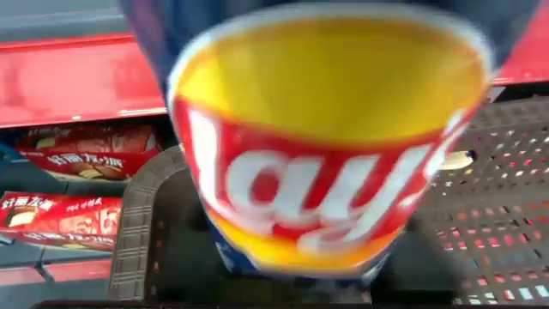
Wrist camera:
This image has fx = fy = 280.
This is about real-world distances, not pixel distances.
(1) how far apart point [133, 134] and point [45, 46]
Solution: approx 375 millimetres
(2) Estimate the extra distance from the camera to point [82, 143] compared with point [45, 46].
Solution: Close to 345 millimetres.
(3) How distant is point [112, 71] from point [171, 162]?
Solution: I'd say 59 millimetres.
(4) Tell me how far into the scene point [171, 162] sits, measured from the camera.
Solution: Somewhere near 168 millimetres.
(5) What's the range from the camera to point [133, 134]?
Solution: It's roughly 494 millimetres from the lens.
